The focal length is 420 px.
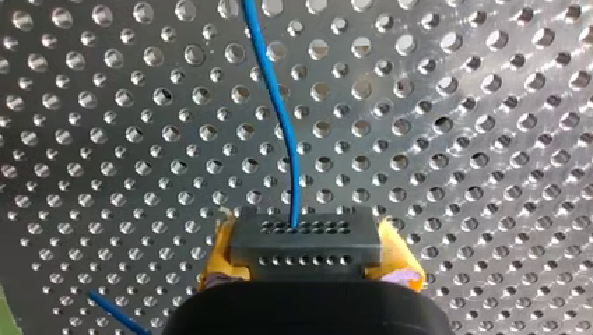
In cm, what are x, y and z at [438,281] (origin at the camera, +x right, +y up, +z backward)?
(8.6, -6.3, -26.1)

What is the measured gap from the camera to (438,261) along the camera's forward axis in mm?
253

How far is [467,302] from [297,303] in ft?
0.708

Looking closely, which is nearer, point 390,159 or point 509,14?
point 509,14

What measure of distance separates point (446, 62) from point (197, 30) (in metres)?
0.117

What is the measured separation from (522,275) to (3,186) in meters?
0.314

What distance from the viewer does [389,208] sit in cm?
23.7

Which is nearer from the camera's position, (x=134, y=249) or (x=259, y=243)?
(x=259, y=243)

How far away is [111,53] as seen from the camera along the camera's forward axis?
0.207 meters

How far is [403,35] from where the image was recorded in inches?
7.57

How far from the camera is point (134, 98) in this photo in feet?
0.707

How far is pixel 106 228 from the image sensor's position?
25.8 cm

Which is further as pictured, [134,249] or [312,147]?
[134,249]

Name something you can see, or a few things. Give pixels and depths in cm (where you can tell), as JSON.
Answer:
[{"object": "perforated table", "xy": [453, 140], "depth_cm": 21.5}, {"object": "dark connector", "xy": [305, 231], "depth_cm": 13.2}, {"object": "blue cable", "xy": [280, 110]}]

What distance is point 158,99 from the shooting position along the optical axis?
21.7 cm

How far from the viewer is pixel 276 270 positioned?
0.127 metres

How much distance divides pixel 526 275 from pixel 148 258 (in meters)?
0.233

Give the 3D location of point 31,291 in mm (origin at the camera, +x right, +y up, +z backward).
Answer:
(-182, -77, -289)
